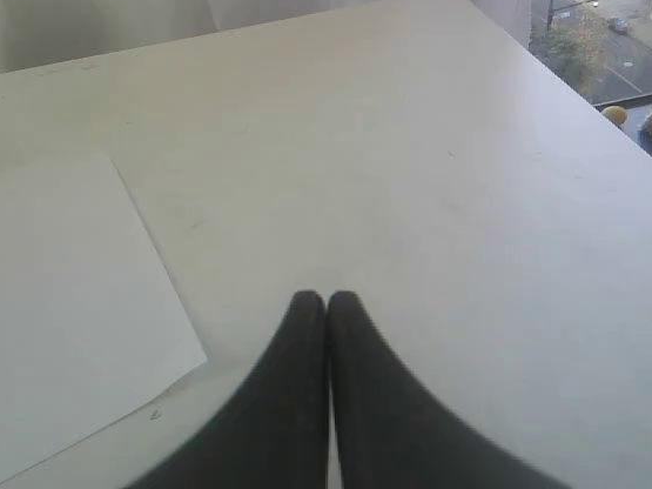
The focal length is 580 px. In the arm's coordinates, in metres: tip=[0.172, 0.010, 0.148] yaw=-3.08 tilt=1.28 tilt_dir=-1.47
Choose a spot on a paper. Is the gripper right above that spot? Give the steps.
Paper: pixel (47, 279)
Going straight down, the gripper lands: below the image
Gap right in the image ~ -0.191 m
Gap up in the image ~ 0.185 m
Image right, in the arm's axes = (cos(yaw), sin(yaw)) = (cos(-3.08), sin(-3.08)) = (-0.998, -0.062)
Image up, in the arm's axes = (-sin(yaw), cos(yaw)) = (0.062, -0.998)
Move = gap right * image right + gap up * image up = -0.191 * (-0.998, -0.062) + 0.185 * (0.062, -0.998) = (0.202, -0.173) m
New position = tip + move = (0.172, 0.010) + (0.202, -0.173) = (0.374, -0.163) m
Length of the move = sqrt(0.202**2 + (-0.173)**2) = 0.266 m
Lined up (within 0.02 m)? 0.266 >= 0.02, so no
